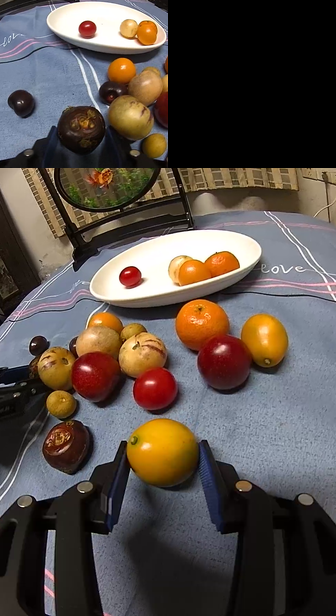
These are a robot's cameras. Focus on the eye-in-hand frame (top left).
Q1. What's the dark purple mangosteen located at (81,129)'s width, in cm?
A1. approximately 4.2 centimetres

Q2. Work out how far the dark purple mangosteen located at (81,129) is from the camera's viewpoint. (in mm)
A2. approximately 101 millimetres

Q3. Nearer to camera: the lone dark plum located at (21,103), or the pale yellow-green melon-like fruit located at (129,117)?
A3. the pale yellow-green melon-like fruit

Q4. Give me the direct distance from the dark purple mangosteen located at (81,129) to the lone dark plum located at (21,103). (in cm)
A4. approximately 6.9 centimetres

